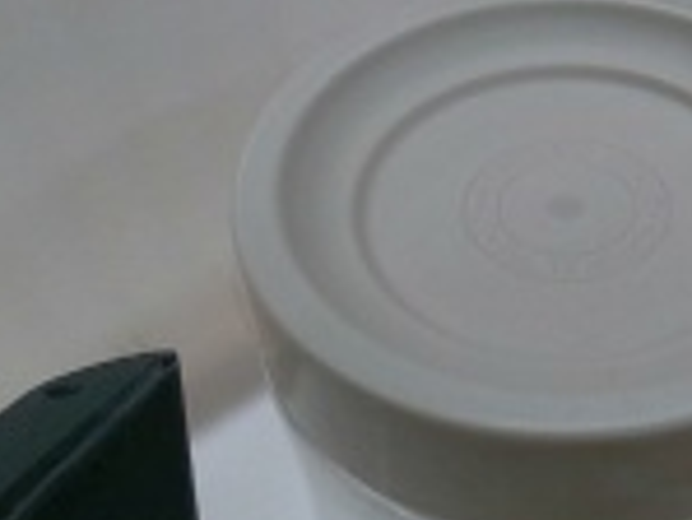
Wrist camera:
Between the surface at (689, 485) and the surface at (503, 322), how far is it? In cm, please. 3 cm.
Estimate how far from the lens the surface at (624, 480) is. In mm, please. 96 mm.
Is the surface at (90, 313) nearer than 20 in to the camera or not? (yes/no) Yes.
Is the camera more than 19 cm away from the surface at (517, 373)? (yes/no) No.
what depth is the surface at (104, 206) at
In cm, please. 19 cm.
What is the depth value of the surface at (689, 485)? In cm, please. 10 cm.
